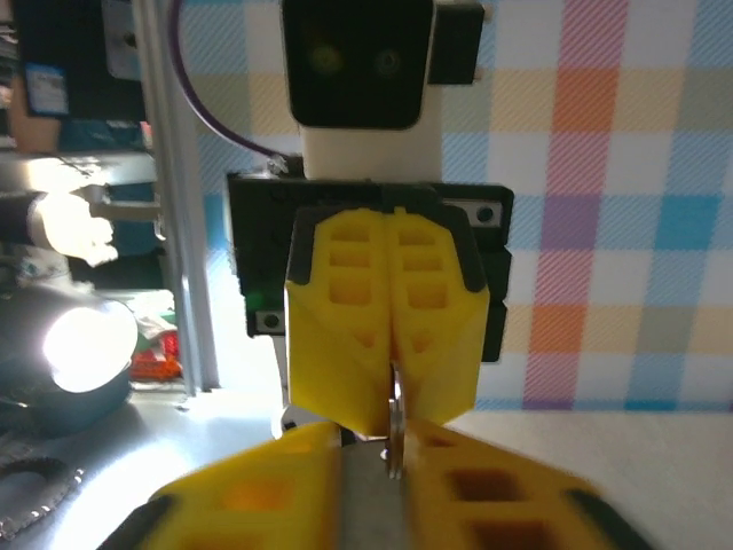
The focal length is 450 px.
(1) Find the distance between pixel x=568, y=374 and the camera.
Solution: 756 millimetres
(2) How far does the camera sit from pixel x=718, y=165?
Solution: 648 millimetres
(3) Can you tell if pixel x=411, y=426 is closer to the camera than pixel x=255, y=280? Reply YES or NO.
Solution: YES
